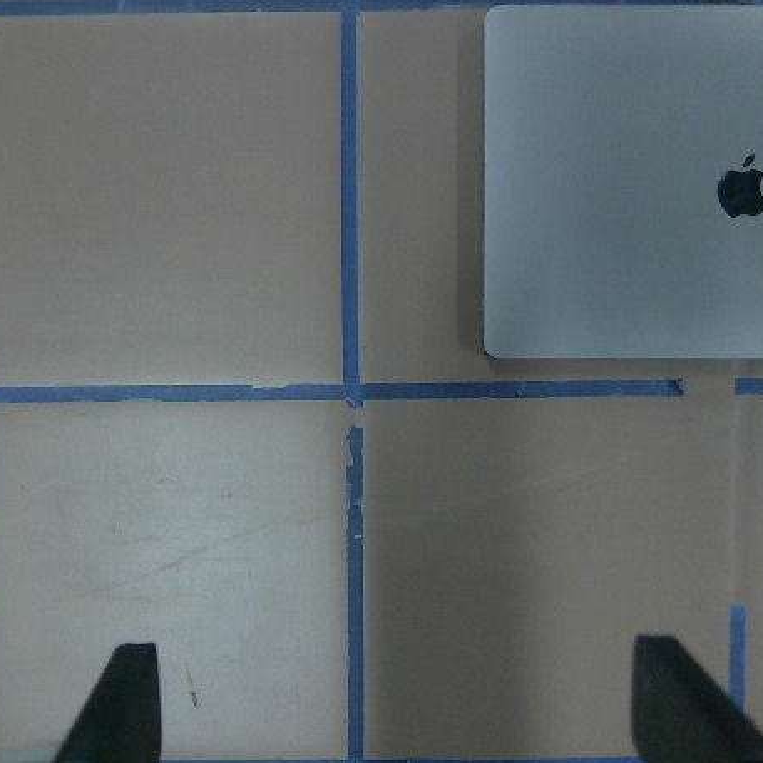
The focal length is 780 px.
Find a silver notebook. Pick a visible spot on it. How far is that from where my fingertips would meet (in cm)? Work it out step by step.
Where the fingertips would meet: pixel (390, 656), depth ≈ 16.0 cm
Silver notebook: pixel (678, 181), depth ≈ 47.4 cm
Ahead = object depth - fingertip depth = 47.4 - 16.0 = 31.4 cm
Right of the fingertips ≈ 20.0 cm
Down from the fingertips ≈ -17.7 cm
Total distance = sqrt(ahead^2 + right^2 + down^2) = sqrt(31.4^2 + 20.0^2 + (-17.7)^2) = 41.2 cm
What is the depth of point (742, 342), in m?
0.48
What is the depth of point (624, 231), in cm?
47.5
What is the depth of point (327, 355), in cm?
48.7
